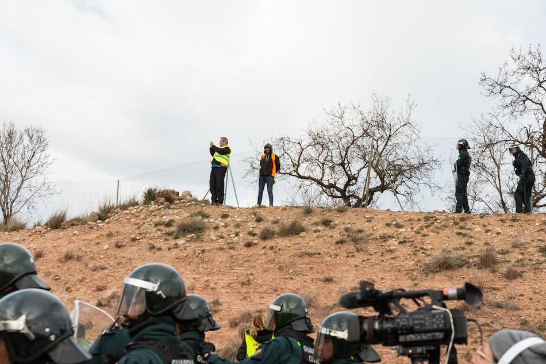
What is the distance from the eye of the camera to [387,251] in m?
17.3

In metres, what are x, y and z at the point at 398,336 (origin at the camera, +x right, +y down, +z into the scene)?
(0.61, 0.75, 2.81)

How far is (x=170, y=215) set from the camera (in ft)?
72.0

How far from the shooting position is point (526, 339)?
256 cm

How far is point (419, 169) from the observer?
986 inches

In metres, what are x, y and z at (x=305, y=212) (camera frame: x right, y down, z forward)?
(1.18, 1.12, 21.13)

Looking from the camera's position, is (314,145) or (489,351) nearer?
(489,351)

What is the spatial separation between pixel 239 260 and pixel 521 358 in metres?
15.6

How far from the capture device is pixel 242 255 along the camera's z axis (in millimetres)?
18124

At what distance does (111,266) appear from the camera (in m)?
18.3

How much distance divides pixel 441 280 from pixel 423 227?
146 inches

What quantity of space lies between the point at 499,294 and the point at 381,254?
376 centimetres

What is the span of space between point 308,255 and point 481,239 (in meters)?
5.13

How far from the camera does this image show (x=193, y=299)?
6379 millimetres

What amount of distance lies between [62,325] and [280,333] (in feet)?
11.2

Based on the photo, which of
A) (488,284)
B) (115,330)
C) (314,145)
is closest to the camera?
(115,330)

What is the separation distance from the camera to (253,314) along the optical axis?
1408 centimetres

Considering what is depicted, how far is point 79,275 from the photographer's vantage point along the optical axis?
1792 centimetres

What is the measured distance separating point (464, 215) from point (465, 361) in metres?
8.66

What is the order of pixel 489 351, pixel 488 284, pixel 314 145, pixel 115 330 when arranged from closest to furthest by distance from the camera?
pixel 489 351 < pixel 115 330 < pixel 488 284 < pixel 314 145

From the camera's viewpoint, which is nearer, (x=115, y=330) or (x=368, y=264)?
(x=115, y=330)

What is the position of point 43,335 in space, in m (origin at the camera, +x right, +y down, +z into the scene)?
(-1.15, 0.77, 2.83)
